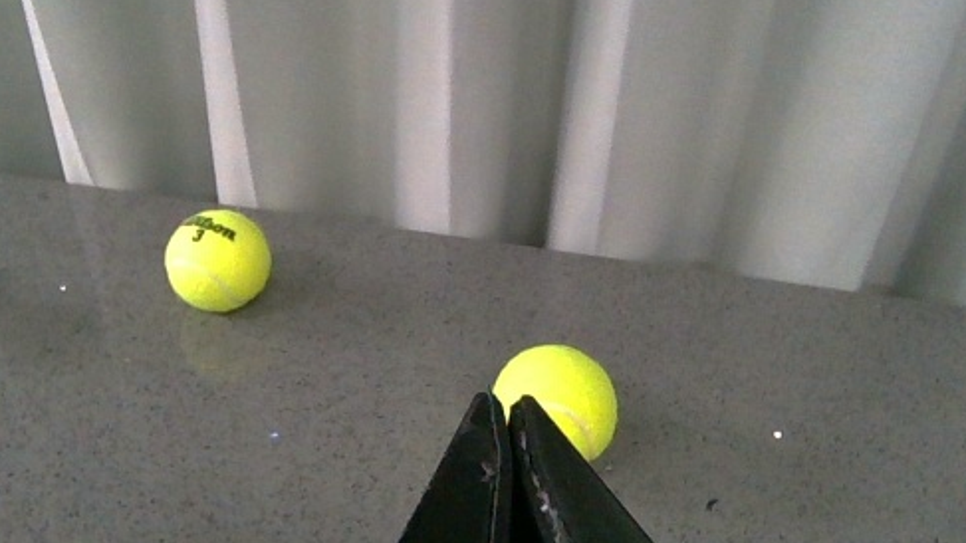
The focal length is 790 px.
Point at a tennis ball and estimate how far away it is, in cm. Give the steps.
Position in the image: (562, 377)
Opposite edges: (508, 362), (615, 423)
Span in the image = sqrt((615 - 508)^2 + (423 - 362)^2) = 123 px
Actual span ≈ 6.3 cm
Depth = focal length * actual span / span in the image = 790 * 6.3 / 123 = 40.5 cm
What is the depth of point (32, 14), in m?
0.579
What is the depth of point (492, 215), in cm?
63.8
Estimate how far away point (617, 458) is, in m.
0.446
